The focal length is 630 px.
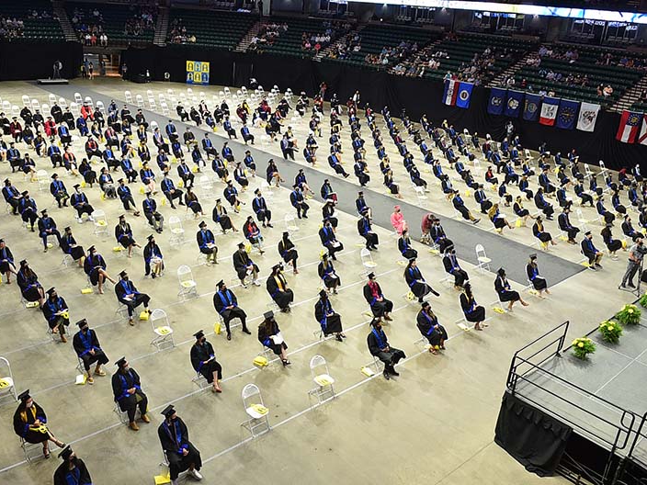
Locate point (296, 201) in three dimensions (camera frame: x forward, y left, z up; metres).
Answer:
(22.99, 1.00, 1.50)

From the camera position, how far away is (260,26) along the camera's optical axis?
5498cm

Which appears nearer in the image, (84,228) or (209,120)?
(84,228)

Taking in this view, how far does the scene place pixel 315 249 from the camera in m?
20.6

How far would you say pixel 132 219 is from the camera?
21.8 metres

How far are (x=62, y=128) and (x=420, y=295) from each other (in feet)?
65.7

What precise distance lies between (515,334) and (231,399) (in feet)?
25.2

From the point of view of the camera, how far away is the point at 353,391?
43.5 feet

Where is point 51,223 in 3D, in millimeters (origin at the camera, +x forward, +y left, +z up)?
(18769, 8304, 577)

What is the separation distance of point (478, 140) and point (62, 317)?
30.2m

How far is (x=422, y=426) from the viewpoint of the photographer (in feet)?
40.5

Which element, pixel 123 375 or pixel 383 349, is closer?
pixel 123 375

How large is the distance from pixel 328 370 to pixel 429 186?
54.1 feet

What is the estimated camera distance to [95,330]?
14779 millimetres

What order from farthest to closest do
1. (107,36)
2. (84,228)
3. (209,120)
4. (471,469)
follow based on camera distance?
(107,36) > (209,120) > (84,228) > (471,469)

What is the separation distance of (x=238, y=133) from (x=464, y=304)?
2345 centimetres

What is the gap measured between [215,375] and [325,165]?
63.5ft

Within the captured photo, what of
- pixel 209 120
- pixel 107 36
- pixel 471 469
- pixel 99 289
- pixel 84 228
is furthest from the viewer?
pixel 107 36

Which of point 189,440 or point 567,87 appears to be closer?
point 189,440

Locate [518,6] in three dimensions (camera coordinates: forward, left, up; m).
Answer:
(41.01, -12.56, 15.19)

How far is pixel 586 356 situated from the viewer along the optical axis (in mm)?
12535

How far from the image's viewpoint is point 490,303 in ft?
58.7

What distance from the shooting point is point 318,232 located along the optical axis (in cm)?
2200
